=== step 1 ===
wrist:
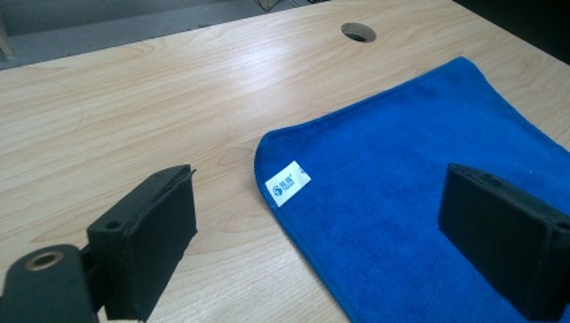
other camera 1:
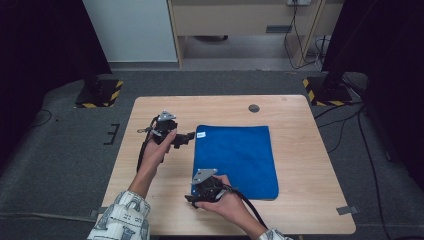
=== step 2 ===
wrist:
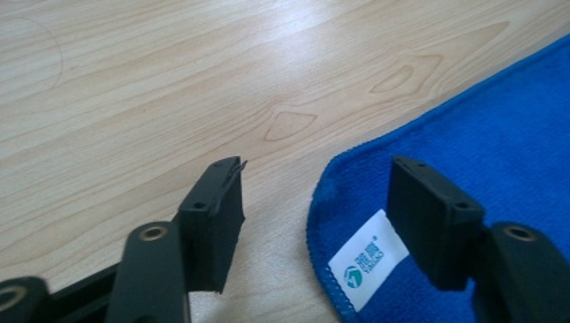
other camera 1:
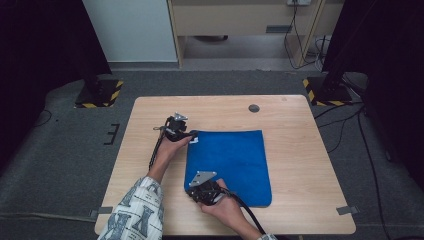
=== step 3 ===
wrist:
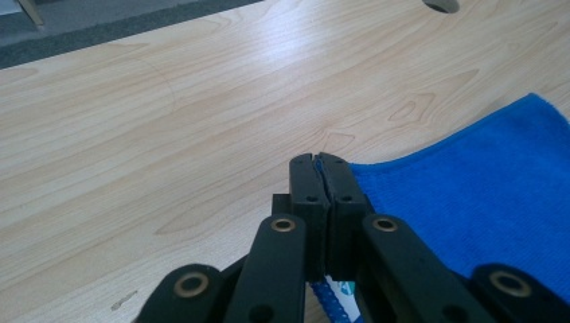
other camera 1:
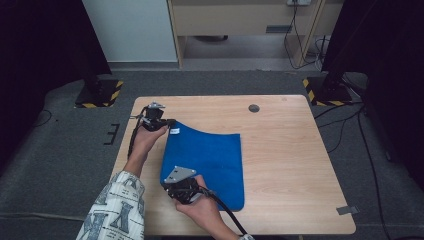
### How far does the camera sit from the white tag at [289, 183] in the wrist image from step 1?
about 22.9 centimetres

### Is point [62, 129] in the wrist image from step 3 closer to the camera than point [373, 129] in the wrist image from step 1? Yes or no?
yes

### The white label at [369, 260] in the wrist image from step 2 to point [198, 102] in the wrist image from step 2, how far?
about 11.4 centimetres

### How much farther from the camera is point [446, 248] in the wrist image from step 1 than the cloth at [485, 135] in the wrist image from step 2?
6.0 centimetres

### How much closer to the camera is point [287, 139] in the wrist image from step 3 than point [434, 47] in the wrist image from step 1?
17.8 centimetres

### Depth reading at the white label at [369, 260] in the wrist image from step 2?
about 10.6 centimetres

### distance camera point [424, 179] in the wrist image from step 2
about 8.2 centimetres

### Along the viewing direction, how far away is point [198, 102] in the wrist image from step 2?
about 15.6 centimetres

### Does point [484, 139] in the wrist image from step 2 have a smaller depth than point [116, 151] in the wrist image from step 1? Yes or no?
yes

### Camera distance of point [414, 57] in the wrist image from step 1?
about 37.5 centimetres

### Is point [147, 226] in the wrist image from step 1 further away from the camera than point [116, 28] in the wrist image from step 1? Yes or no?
no

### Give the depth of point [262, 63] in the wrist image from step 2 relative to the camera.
about 17.3 centimetres

